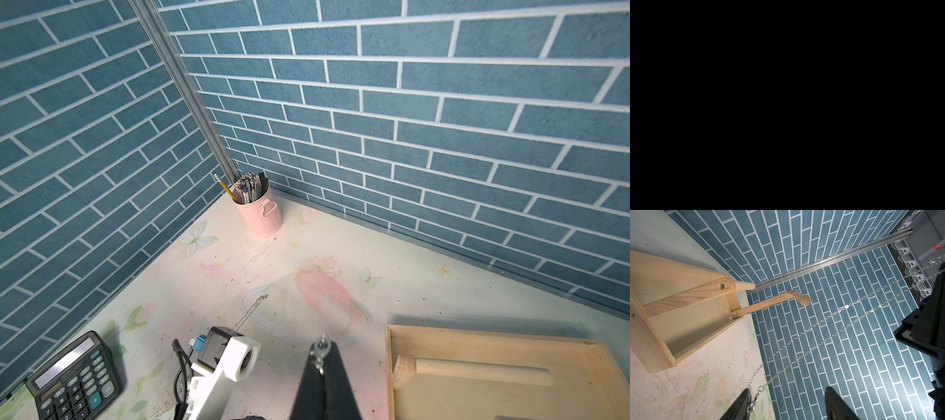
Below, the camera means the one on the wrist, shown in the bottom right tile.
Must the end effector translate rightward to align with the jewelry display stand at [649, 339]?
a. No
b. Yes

a. No

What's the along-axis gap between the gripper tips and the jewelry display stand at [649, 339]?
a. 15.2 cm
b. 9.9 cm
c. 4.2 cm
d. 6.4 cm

d. 6.4 cm

